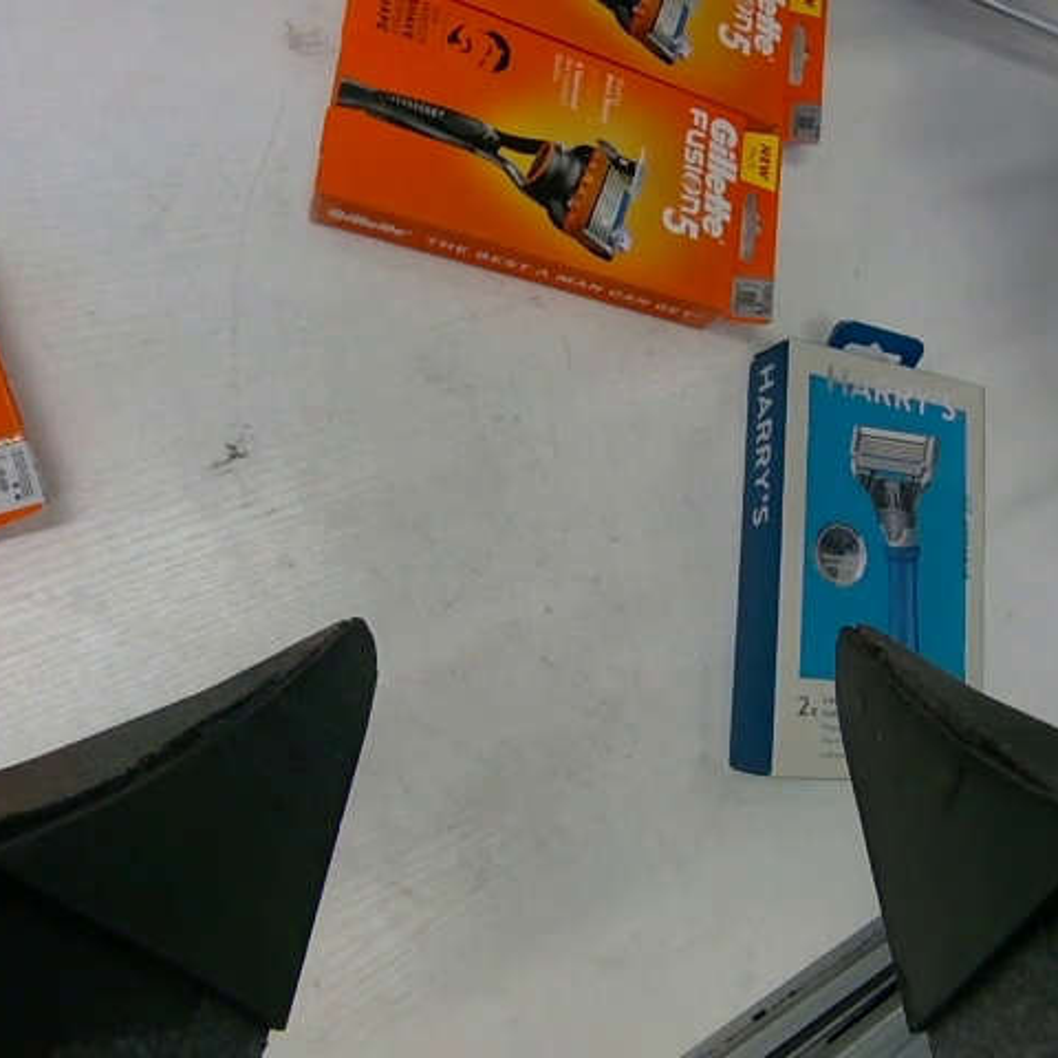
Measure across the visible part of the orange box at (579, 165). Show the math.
Real size ≈ 19.6 cm
Edges: (334, 97), (777, 221)
Size in the image = sqrt((777 - 334)^2 + (221 - 97)^2) = 460 px
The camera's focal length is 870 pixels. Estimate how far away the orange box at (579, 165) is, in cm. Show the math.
Depth = focal length * real size / size in the image = 870 * 19.6 / 460 = 37.1 cm
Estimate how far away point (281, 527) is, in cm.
31.7
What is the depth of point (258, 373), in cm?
32.1
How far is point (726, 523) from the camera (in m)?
0.39
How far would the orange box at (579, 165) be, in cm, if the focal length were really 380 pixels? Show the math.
Depth = focal length * real size / size in the image = 380 * 19.6 / 460 = 16.2 cm
